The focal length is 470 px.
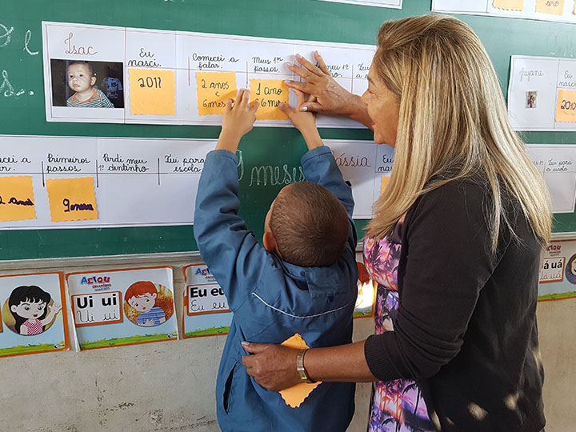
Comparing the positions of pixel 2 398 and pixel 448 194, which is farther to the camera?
pixel 2 398

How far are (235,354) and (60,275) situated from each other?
60 centimetres

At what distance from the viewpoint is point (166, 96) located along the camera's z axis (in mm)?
1349

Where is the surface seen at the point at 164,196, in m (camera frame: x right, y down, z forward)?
(-0.37, -0.06, 1.40)

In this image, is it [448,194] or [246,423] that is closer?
[448,194]

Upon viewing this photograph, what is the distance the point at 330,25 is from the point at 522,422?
1.18 metres

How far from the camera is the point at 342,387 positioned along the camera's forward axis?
4.21 ft

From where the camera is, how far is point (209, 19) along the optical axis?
4.44ft

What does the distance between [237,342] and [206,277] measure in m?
0.36

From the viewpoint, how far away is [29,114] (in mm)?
1262

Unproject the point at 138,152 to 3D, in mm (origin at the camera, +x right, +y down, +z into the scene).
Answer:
(-429, -183, 1354)

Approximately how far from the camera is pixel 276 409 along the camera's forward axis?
1.17 metres

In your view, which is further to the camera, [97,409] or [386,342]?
[97,409]

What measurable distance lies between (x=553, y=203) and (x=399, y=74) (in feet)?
3.81

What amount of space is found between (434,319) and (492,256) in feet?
0.52

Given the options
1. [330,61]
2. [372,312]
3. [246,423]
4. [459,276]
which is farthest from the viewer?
[372,312]

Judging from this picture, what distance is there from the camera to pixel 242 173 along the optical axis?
1469 mm

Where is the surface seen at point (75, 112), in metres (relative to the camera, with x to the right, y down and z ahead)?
(-0.58, -0.29, 1.29)

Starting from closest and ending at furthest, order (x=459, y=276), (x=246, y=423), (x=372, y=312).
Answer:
(x=459, y=276)
(x=246, y=423)
(x=372, y=312)

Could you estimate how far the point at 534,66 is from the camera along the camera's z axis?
5.57ft

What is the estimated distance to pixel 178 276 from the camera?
1.52 meters

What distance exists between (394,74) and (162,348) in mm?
1119

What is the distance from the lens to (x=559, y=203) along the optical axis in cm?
183
